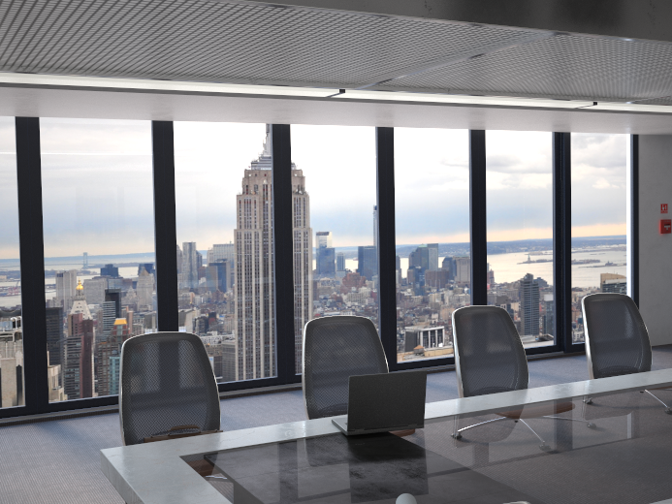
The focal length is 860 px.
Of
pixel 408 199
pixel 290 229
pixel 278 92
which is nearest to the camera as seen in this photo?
pixel 278 92

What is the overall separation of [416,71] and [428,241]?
576 centimetres

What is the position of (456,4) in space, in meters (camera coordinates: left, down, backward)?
(-0.34, -0.70, -2.44)

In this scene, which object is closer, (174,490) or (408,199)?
(174,490)

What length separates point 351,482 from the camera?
3209 mm

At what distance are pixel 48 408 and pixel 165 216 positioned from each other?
1929 mm

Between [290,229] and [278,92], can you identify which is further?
[290,229]

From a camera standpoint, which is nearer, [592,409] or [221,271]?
[592,409]

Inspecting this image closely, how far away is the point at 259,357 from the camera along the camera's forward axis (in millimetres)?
8227

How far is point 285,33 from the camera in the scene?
266cm

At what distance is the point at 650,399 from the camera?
443cm

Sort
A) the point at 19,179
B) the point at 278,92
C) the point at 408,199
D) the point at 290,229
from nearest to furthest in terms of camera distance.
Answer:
1. the point at 278,92
2. the point at 19,179
3. the point at 290,229
4. the point at 408,199

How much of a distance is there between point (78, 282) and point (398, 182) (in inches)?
131

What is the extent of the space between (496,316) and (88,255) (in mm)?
3930

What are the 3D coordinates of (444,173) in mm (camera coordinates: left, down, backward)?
(-1150, -837, -9092)

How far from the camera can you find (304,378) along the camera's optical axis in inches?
179

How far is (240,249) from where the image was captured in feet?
26.6

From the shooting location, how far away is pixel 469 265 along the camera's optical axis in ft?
30.5

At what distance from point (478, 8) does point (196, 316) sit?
5.86m

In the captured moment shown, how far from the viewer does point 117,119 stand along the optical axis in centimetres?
754

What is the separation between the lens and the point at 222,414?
7.41 metres

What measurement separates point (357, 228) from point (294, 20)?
20.3ft

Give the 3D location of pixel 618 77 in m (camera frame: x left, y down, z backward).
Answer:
(-1.23, -0.76, -3.73)
